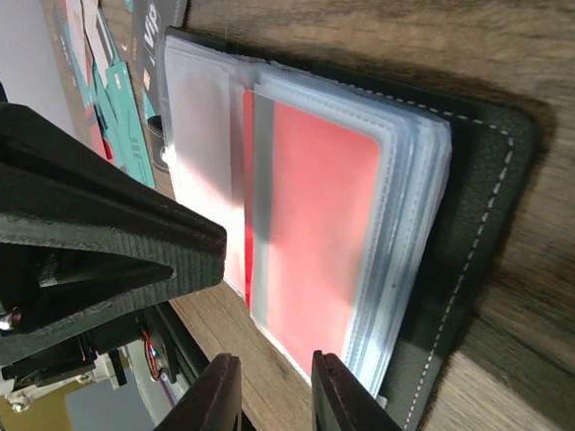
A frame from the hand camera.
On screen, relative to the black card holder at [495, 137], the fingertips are lower.
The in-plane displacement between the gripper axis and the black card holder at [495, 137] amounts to 3.9 centimeters right and 5.9 centimeters up.
